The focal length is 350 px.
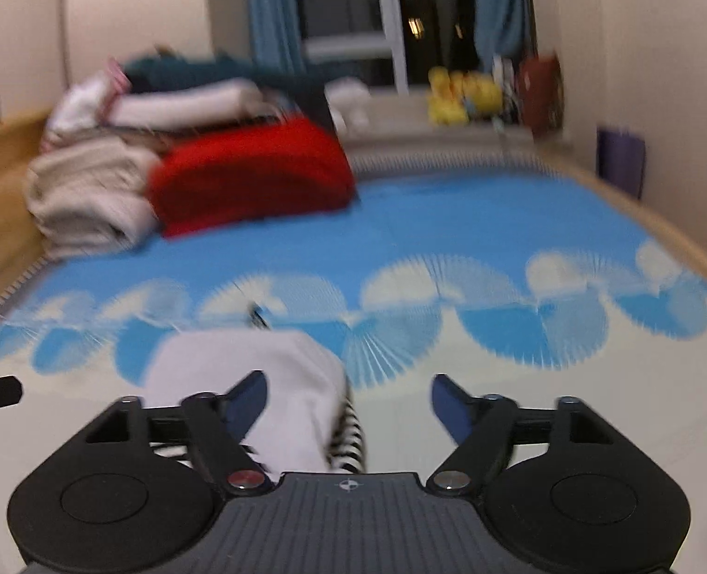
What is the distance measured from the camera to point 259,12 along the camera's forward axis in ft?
4.61

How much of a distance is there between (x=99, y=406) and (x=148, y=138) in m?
0.82

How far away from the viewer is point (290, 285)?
647 millimetres

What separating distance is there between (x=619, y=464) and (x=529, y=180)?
4.126 ft

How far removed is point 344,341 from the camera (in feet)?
1.66

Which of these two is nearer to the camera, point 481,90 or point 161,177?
point 161,177

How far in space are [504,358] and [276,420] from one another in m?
0.31

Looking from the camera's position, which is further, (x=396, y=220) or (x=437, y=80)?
(x=437, y=80)

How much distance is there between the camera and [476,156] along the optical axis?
4.290 ft

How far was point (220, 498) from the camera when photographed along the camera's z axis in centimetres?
5.2

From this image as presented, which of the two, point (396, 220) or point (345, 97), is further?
point (345, 97)

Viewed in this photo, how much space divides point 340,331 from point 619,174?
123.8cm

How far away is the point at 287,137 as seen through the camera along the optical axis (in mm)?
861

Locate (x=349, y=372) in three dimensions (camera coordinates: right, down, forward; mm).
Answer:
(-5, 113, 452)

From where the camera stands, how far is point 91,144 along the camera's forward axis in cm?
80.6

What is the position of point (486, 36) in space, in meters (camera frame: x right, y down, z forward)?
(0.721, -1.374, 1.430)

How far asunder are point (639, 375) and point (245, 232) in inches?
35.96

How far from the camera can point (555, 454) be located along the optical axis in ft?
0.19

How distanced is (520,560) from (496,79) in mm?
1949

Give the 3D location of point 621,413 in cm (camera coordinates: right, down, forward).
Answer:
(34.3, 15.8, 32.5)

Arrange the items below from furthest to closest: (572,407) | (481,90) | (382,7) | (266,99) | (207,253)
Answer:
(382,7)
(481,90)
(266,99)
(207,253)
(572,407)

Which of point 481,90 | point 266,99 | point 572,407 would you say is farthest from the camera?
point 481,90

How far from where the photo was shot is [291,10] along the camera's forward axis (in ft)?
4.81
